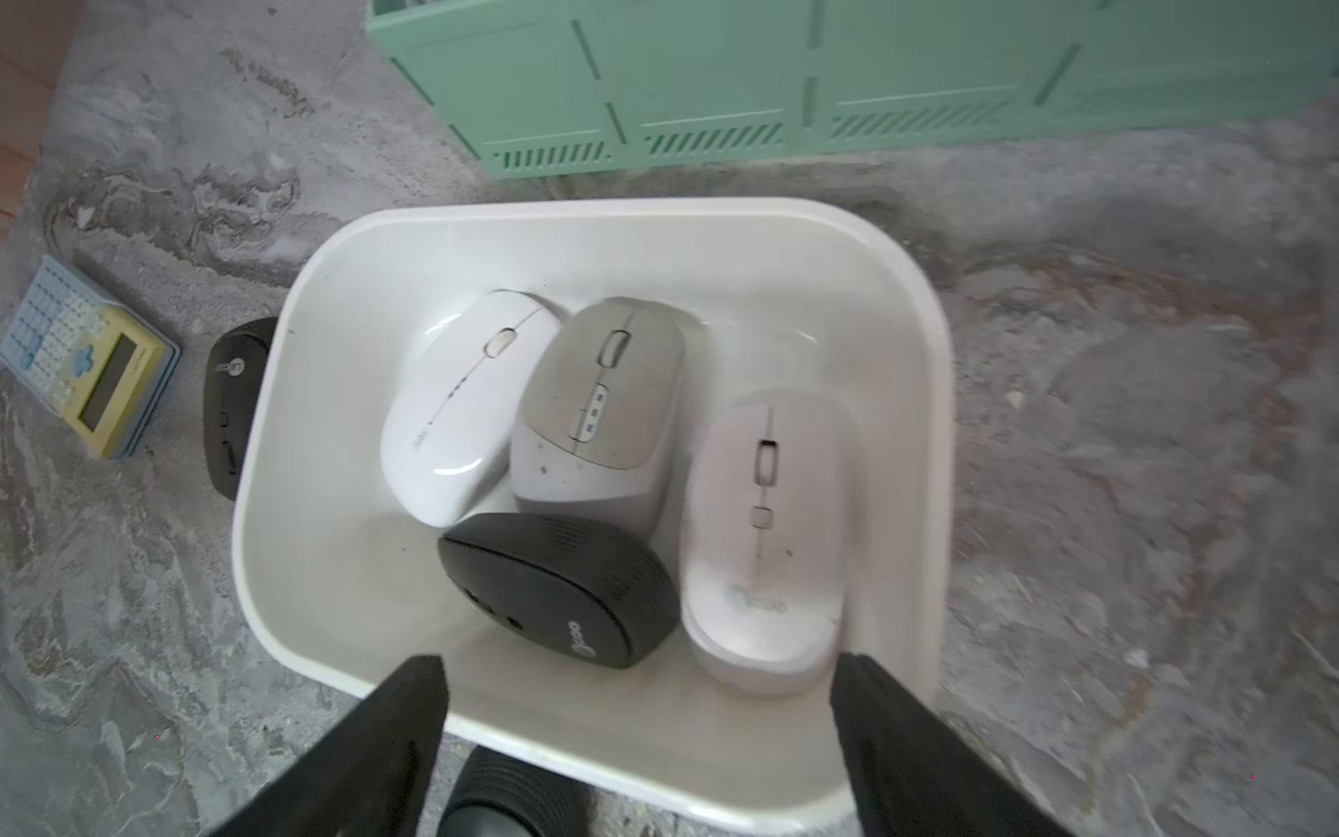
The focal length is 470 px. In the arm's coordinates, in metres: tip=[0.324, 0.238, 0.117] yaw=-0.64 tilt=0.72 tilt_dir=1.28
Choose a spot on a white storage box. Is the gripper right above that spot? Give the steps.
White storage box: pixel (806, 303)
Spot straight below the gripper: (707, 609)
Offset right in the image ≈ 0.040 m
Offset up in the image ≈ 0.107 m
Image right, in the arm's axes = (cos(yaw), sin(yaw)) = (cos(-0.64), sin(-0.64)) = (0.802, -0.597)
Image up, in the arm's axes = (-sin(yaw), cos(yaw)) = (0.597, 0.802)
Move = offset right × image right + offset up × image up = 0.040 × (0.802, -0.597) + 0.107 × (0.597, 0.802) = (0.096, 0.062) m
Goal = tip + move = (0.324, 0.238) + (0.096, 0.062) = (0.420, 0.300) m
Distance to move = √(0.096² + 0.062²) = 0.114 m
Lined up (within 0.02 m)? 0.114 ≥ 0.02, so no
